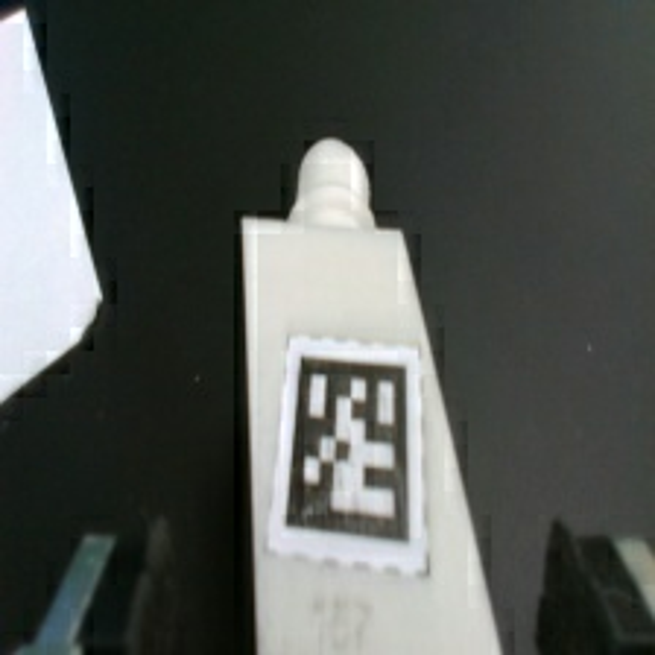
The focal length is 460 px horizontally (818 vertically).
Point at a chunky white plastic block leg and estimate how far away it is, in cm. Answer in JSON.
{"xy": [364, 542], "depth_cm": 7.3}
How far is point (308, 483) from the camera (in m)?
0.077
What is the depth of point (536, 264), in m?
0.144
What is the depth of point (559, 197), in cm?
15.5
